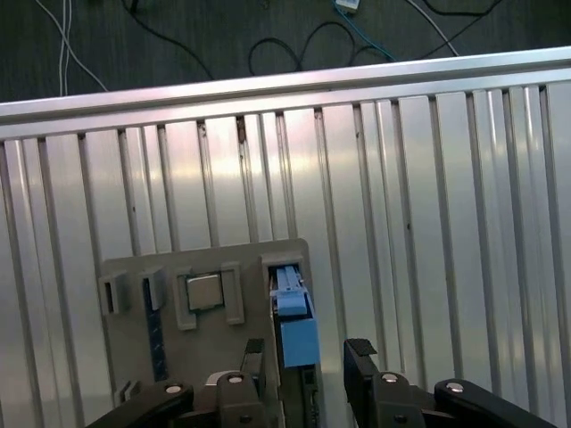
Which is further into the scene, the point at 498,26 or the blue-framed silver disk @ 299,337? The point at 498,26, by depth.
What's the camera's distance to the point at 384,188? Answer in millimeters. Roughly 367 millimeters from the viewpoint.
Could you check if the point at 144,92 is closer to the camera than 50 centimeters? Yes
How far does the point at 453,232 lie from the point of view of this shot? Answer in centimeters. Roughly 36.9 centimeters from the viewpoint.
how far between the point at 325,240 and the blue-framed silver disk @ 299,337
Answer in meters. Roughly 0.171 meters in a straight line.
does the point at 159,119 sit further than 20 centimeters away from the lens Yes
